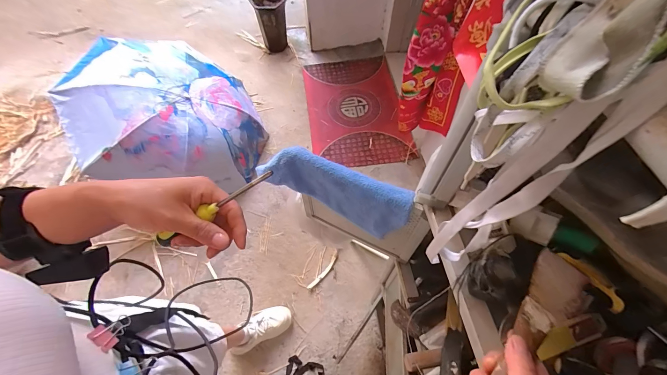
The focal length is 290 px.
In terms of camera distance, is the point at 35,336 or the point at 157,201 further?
the point at 157,201

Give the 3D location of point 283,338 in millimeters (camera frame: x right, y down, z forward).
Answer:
(-211, 632, 1203)

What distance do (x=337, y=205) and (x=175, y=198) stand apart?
325 millimetres

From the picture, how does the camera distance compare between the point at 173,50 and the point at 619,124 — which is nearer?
the point at 619,124

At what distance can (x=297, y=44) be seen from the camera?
6.773 feet

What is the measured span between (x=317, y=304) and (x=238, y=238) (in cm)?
107.4

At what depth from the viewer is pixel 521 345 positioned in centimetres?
24.5

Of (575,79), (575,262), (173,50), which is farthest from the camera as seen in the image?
(173,50)

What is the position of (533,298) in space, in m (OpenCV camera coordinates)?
(0.207, 0.115, 0.298)

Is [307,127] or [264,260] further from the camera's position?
[307,127]

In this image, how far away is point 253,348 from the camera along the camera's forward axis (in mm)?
1187

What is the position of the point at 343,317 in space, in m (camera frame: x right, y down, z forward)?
(0.041, 0.556, 1.230)

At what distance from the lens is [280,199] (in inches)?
59.56

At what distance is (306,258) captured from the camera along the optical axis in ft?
4.400

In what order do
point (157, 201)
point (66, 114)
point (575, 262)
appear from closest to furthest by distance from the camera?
point (157, 201) < point (575, 262) < point (66, 114)

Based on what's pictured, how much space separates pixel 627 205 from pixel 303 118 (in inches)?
61.68

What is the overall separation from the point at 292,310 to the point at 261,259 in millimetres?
274

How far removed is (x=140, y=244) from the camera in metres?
1.372

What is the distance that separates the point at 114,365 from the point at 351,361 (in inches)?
41.97

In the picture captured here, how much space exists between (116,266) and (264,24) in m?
1.542

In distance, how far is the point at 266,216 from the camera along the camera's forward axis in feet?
4.727

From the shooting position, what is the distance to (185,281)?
4.181 ft

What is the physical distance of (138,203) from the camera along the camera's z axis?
25.8 cm
